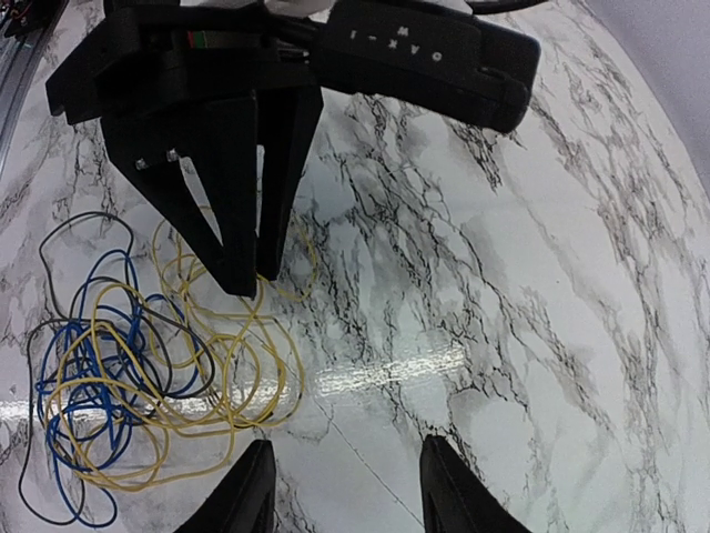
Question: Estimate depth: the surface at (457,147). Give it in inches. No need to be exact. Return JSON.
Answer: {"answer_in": 10}

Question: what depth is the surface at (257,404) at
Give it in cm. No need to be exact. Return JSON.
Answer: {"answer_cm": 19}

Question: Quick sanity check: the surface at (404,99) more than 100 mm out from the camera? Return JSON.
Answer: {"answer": false}

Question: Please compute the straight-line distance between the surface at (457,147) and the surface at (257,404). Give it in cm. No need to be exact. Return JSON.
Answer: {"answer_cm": 22}

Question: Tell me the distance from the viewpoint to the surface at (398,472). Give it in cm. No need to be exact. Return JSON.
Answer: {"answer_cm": 19}

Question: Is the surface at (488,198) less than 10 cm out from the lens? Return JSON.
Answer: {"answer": false}

